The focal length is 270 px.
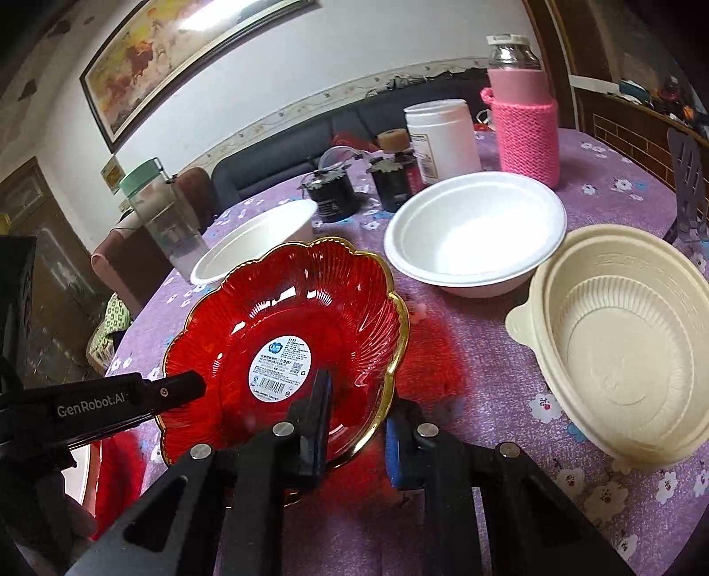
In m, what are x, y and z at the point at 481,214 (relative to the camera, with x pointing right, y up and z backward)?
(0.115, 0.080, -0.208)

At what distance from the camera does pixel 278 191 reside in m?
0.55

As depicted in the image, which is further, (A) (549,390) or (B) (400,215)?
(B) (400,215)

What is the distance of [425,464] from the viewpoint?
0.07 metres

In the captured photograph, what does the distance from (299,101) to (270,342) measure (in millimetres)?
1621

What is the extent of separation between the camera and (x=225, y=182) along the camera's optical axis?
4.489 ft

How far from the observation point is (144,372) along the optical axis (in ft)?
0.89

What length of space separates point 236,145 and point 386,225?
65.93 inches

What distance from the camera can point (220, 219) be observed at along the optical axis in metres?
0.58

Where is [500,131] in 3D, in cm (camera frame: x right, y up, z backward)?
(16.7, 19.4, -22.3)

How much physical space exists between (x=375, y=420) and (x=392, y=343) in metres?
0.04

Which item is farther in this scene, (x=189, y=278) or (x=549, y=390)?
(x=189, y=278)

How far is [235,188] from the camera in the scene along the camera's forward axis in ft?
4.55

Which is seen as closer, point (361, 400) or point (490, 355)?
point (361, 400)

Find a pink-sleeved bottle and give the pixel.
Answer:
(524, 115)

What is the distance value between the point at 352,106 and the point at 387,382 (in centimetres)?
148.5

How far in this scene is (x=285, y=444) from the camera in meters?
0.07

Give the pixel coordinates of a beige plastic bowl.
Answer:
(619, 341)

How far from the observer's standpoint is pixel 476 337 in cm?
16.1

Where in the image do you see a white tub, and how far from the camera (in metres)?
(442,138), 0.262 metres
